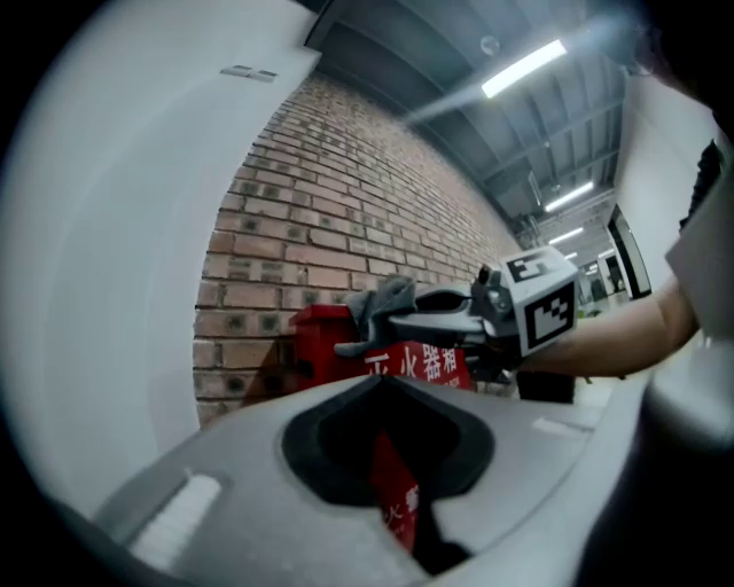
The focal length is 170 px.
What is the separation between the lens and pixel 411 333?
174 mm

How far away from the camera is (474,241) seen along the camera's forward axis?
1.201 metres

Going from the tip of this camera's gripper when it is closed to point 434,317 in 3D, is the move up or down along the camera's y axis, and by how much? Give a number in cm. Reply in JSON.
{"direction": "up", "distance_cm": 2.7}

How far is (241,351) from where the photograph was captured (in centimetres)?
28.5

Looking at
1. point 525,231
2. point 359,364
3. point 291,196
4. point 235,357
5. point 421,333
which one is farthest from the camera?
point 525,231

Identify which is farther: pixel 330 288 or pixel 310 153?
pixel 310 153

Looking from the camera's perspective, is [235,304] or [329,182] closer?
[235,304]

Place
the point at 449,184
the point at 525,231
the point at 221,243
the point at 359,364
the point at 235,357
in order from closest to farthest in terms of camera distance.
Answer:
the point at 359,364
the point at 235,357
the point at 221,243
the point at 449,184
the point at 525,231

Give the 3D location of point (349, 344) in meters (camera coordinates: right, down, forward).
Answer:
(-0.029, 0.066, 0.203)

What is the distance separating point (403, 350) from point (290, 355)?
0.243 meters

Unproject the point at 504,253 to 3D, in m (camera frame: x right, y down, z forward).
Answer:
(1.611, -0.452, 1.816)

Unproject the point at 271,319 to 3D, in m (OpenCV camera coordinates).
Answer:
(-0.219, 0.062, 0.337)

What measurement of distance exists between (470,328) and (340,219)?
0.497 meters

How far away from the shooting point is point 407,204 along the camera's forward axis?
780 mm

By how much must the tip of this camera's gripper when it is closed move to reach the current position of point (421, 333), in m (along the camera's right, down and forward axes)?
(0.040, -0.010, 0.058)

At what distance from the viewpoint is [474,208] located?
1561mm

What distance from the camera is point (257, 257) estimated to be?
0.351 m

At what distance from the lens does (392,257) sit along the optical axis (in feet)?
1.984

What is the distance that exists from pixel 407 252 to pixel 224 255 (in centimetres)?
58.8

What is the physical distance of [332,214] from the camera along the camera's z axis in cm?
50.7

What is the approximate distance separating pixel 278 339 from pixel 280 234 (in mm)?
258

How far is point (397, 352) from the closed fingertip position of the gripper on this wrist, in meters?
0.151

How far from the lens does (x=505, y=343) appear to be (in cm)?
12.2

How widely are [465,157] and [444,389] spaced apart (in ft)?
10.042

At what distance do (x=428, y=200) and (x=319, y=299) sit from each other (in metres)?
0.897

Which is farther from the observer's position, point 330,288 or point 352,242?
point 352,242

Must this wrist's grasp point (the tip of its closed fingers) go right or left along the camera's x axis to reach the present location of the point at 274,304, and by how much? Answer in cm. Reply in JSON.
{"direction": "left", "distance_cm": 22.5}
